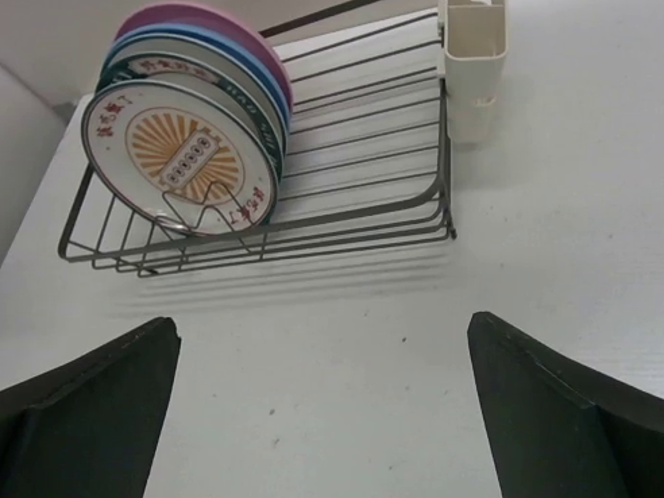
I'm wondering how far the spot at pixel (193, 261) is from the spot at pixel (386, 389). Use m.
0.277 m
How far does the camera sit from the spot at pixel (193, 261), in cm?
59.9 cm
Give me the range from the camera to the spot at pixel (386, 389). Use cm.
43.5 cm
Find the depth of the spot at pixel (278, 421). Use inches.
18.2 in
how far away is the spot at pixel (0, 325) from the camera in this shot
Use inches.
27.8 in
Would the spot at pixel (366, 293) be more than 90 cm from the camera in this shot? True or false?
False
